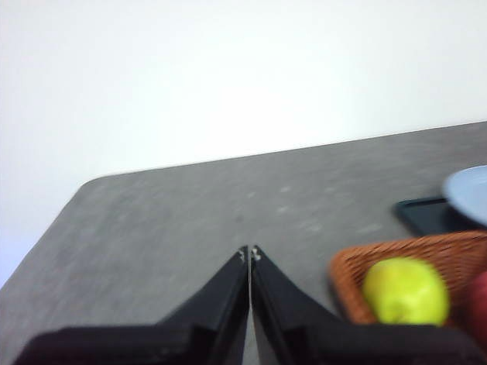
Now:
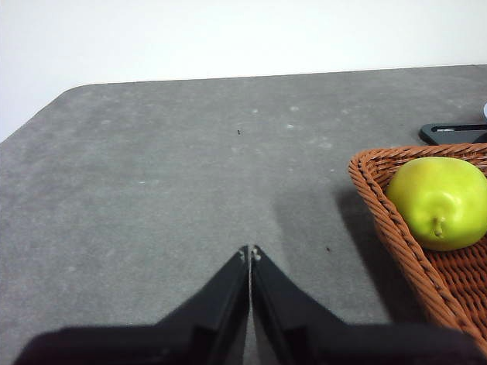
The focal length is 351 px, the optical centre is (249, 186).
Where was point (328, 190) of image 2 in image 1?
[318, 277]
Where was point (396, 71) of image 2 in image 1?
[372, 141]
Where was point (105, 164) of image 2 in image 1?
[127, 263]
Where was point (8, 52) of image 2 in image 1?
[31, 156]
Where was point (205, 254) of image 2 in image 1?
hidden
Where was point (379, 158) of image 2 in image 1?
[355, 256]
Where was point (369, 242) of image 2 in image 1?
hidden
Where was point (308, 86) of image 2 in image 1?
[296, 163]
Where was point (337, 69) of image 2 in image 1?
[320, 143]
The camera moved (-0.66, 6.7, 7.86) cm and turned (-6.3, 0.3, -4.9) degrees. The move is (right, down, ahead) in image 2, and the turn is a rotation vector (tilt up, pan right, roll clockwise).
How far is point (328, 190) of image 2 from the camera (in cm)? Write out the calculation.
In image 1: (318, 277)
Lens distortion: small
Without the rotation = (318, 277) rotated by (6.3, -0.3, 4.9) degrees = (308, 242)
Disparity in y = 242 - 190 = 52 px
Pixels from centre = 242 - 186 = 56 px
Depth = (focal length · move down - pixels from centre · move ahead) / disparity = (351 · 6.7 - 56 · 7.86) / 52 = (2351.7 - 440.16) / 52 = 1911.54 / 52 = 36.8 cm
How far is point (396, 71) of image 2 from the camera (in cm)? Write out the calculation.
In image 1: (372, 141)
Lens distortion: small
Without the rotation = (372, 141) rotated by (6.3, -0.3, 4.9) degrees = (377, 112)
Disparity in y = 112 - 71 = 41 px
Pixels from centre = 112 - 186 = -74 px
Depth = (focal length · move down - pixels from centre · move ahead) / disparity = (351 · 6.7 - (-74) · 7.86) / 41 = (2351.7 - (-581.64)) / 41 = 2933.34 / 41 = 71.5 cm
